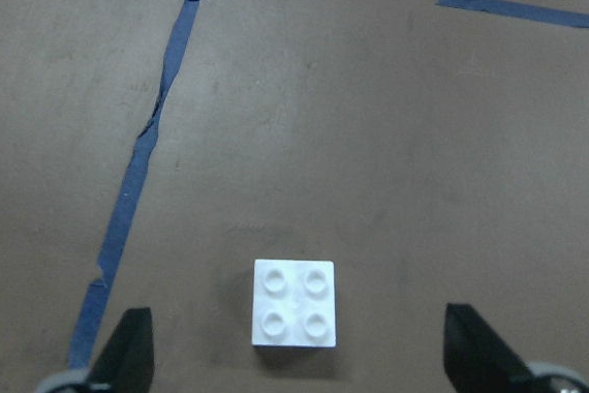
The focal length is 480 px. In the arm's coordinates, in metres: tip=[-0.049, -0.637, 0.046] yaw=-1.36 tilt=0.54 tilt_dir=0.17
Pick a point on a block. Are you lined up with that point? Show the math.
Block: at (293, 290)
Spot straight below the gripper: (290, 323)
Error right in the image ≈ 0.002 m
Error up in the image ≈ 0.012 m
Image right, in the arm's axes = (cos(yaw), sin(yaw)) = (cos(-1.36), sin(-1.36)) = (0.209, -0.978)
Image up, in the arm's axes = (-sin(yaw), cos(yaw)) = (0.978, 0.209)
Move = error right × image right + error up × image up = 0.002 × (0.209, -0.978) + 0.012 × (0.978, 0.209) = (0.012, 0.001) m
New position = tip + move = (-0.049, -0.637) + (0.012, 0.001) = (-0.037, -0.636) m
Length of the move = √(0.012² + 0.001²) = 0.012 m
Lined up (within 0.02 m)? 0.012 < 0.02, so yes
